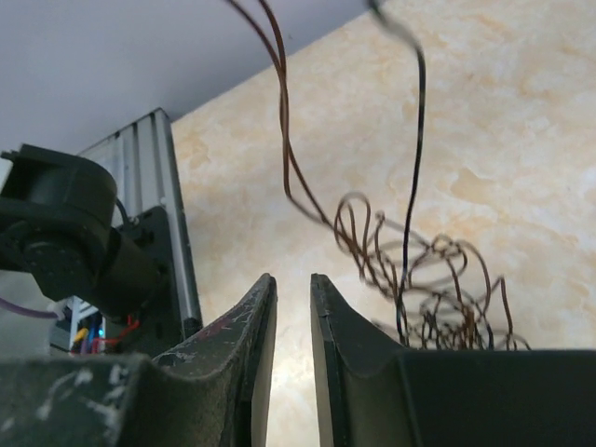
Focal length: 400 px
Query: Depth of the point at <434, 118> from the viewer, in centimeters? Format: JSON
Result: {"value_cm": 36.8}
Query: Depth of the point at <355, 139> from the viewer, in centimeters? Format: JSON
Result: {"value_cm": 39.3}
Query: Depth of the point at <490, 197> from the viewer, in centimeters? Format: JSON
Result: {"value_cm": 29.9}
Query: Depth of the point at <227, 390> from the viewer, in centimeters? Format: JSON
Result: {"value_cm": 6.4}
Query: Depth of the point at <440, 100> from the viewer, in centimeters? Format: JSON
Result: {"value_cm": 37.8}
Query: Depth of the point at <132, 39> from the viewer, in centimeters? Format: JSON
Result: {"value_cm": 51.3}
